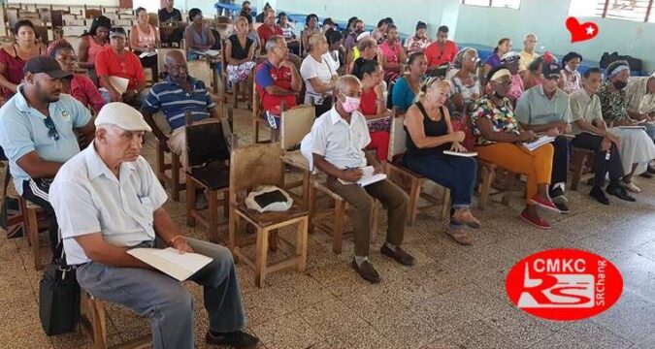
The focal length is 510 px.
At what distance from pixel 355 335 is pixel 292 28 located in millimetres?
7474

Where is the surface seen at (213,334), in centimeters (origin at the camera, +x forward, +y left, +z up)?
(223, 49, -70)

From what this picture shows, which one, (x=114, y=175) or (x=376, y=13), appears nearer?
(x=114, y=175)

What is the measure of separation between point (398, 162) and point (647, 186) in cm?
285

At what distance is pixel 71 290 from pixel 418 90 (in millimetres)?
3113

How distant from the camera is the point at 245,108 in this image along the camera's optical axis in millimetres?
6328

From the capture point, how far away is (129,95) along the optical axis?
448 cm

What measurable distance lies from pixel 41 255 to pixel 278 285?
130 cm

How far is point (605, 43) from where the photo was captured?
8406mm

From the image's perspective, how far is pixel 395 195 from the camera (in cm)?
301

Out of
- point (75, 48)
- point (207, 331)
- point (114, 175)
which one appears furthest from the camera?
point (75, 48)

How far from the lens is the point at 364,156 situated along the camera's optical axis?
10.4 feet

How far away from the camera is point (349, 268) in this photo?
302 centimetres

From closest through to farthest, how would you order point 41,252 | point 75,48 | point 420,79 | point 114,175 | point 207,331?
point 114,175 < point 207,331 < point 41,252 < point 420,79 < point 75,48

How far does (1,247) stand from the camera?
292 centimetres

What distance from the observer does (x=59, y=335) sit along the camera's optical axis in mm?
2242

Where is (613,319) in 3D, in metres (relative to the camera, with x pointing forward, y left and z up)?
(2.74, -1.53, -0.77)

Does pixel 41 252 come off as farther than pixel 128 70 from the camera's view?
No

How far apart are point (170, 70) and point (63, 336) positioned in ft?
6.16

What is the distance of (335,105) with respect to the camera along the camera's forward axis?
2998mm

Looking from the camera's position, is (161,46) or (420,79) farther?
(161,46)

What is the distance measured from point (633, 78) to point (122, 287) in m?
5.28

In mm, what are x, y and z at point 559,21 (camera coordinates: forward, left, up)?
(8867, -4003, 2638)
